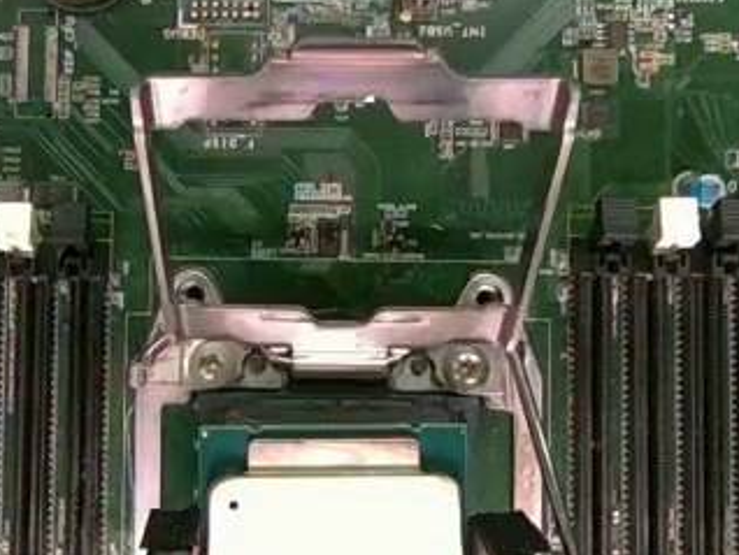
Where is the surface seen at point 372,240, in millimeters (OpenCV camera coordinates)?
(0, -7, 176)

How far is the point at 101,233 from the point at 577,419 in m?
0.096

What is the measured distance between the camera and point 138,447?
173mm

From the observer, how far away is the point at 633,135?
17.9 centimetres

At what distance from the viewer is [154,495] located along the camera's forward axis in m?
0.173

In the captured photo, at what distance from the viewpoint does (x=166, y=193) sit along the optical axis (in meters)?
0.173

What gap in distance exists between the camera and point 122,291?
0.172m

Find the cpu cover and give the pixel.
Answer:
[352,77]

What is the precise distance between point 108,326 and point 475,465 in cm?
7.3

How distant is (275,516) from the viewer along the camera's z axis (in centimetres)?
15.2

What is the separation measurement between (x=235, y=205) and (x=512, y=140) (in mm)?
54

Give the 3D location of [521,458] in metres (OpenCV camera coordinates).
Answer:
(0.028, 0.033, 0.176)

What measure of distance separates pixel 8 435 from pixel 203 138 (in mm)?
67

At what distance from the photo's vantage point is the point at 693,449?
178mm

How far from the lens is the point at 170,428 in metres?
0.172
